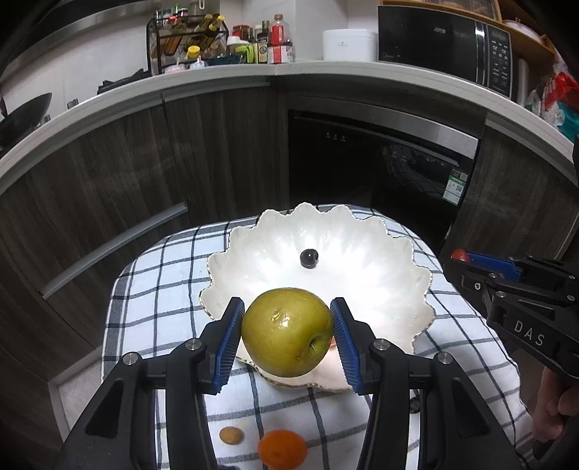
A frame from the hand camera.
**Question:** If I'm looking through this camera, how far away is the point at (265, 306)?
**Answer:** 10.0 cm

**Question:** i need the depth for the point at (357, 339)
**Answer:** 7.9 cm

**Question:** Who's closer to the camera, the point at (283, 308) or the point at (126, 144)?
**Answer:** the point at (283, 308)

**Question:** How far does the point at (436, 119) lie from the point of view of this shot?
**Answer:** 35.6 cm

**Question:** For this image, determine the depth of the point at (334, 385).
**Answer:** 16.6 cm

